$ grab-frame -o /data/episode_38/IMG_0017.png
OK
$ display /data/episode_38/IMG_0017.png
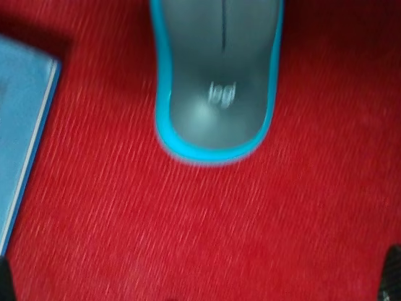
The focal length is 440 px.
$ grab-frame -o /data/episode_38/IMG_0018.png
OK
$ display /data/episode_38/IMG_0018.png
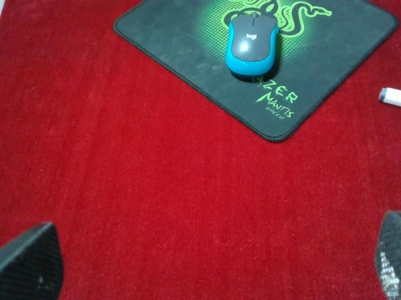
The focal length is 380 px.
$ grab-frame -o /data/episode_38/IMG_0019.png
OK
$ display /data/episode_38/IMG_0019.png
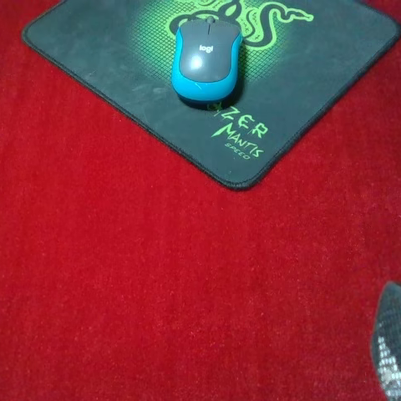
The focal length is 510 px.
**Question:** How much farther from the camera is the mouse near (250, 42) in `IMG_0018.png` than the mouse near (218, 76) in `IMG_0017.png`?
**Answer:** 9.4 in

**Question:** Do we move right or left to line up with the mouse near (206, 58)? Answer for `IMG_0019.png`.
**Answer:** Right

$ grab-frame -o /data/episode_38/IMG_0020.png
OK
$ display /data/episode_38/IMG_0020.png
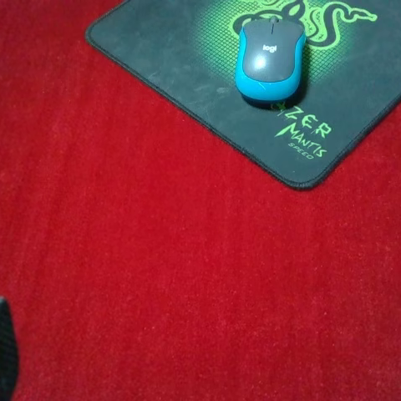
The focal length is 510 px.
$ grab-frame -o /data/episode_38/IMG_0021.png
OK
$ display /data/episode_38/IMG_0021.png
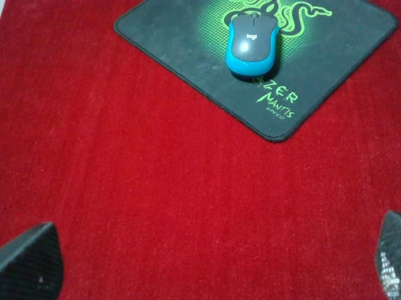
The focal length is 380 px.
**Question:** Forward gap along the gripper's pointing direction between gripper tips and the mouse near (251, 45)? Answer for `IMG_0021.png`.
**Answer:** About 12.9 in

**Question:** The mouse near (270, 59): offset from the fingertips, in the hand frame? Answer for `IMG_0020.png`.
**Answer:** 2.0 in to the right, 0.9 in up, 12.9 in forward

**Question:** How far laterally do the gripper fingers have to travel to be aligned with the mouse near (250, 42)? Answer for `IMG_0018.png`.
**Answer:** 2.0 in to the right

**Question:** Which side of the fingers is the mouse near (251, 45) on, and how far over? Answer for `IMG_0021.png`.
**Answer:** 2.0 in to the right

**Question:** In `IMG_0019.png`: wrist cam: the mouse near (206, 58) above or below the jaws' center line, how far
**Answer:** 0.8 in up

